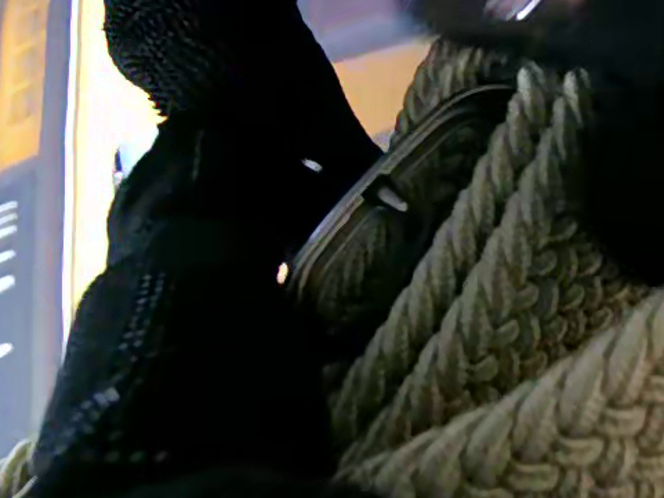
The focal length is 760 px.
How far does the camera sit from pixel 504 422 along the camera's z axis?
6.2 cm

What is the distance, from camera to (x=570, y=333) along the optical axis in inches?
2.96

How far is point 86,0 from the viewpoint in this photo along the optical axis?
0.762 m

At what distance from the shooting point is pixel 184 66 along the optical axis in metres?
0.115

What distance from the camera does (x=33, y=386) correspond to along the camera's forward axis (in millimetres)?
624

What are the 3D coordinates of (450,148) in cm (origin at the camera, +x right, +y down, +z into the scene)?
(1.5, -1.2, 9.1)

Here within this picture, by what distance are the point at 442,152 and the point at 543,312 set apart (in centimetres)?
2.6

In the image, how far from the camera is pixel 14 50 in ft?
2.603

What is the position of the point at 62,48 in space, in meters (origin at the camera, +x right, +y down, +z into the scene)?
(-0.232, -0.182, 0.754)

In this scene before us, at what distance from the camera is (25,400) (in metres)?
0.625

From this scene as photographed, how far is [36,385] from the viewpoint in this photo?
0.624 m

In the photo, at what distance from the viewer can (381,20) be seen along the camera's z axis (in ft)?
1.835

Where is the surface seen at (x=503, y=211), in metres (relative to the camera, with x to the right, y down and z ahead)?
(0.019, -0.004, 0.080)
